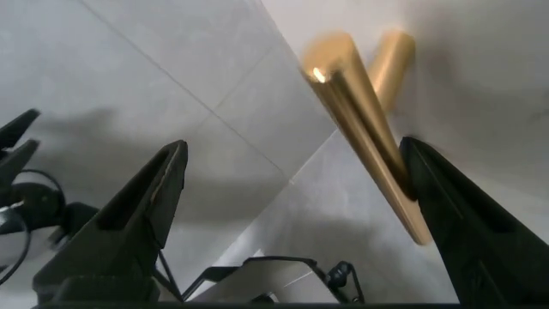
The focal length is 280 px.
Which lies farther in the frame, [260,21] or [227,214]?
[227,214]

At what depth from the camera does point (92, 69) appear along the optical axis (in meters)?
0.478

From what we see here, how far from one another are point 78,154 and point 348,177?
0.670 meters

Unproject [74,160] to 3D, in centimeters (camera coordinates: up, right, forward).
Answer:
(-1.2, -39.9, 55.8)

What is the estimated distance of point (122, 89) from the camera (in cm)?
51.7

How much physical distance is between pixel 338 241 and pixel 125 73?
64.0cm

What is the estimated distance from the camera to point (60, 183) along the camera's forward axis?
57.3 centimetres

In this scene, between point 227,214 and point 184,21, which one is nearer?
point 184,21

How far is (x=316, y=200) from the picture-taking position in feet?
2.787

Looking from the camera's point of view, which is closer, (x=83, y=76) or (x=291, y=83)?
(x=83, y=76)

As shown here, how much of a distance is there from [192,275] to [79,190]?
501 mm

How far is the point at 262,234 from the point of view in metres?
0.903

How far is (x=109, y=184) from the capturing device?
621 mm

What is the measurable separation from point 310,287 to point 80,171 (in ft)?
1.677

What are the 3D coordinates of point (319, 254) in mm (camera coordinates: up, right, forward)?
(-275, 126, 774)

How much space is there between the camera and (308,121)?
76.9 cm

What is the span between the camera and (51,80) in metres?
0.463

